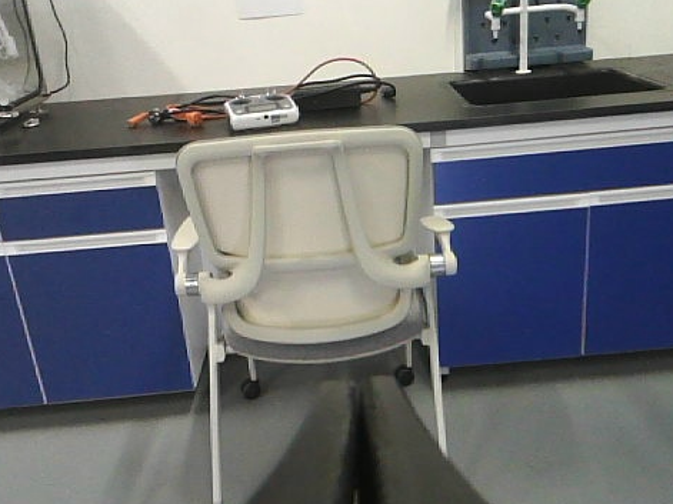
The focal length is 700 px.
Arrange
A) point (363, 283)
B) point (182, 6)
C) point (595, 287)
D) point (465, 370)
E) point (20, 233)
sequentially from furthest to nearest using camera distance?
1. point (182, 6)
2. point (465, 370)
3. point (595, 287)
4. point (20, 233)
5. point (363, 283)

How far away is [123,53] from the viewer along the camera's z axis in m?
2.223

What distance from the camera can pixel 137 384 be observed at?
1.908 meters

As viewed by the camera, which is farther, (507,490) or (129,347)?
(129,347)

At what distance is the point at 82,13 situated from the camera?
7.114 ft

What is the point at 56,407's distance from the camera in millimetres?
2032

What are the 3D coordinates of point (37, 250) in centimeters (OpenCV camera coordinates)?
(-71.5, -0.4, 171.7)

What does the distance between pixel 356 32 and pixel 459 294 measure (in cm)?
94.6

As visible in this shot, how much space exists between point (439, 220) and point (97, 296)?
88.7cm

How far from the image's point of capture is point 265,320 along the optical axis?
131.0 centimetres

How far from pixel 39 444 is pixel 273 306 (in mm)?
987

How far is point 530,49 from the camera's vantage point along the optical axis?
87.40 inches

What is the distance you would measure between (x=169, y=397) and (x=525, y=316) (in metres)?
1.025

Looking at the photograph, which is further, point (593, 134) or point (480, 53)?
point (480, 53)

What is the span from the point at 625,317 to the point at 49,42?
72.11 inches

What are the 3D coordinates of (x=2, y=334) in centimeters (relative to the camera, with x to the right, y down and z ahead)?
(-83.7, 20.8, 179.9)

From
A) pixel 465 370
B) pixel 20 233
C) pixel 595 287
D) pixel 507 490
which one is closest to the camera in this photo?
pixel 507 490

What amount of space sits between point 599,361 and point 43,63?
6.015 ft

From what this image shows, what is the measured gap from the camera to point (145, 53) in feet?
7.307

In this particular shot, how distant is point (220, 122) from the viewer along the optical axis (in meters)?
1.747

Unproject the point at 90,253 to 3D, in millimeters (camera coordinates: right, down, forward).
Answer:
(-593, 3, 1722)

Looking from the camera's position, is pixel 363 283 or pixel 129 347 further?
pixel 129 347

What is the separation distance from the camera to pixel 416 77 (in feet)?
7.353
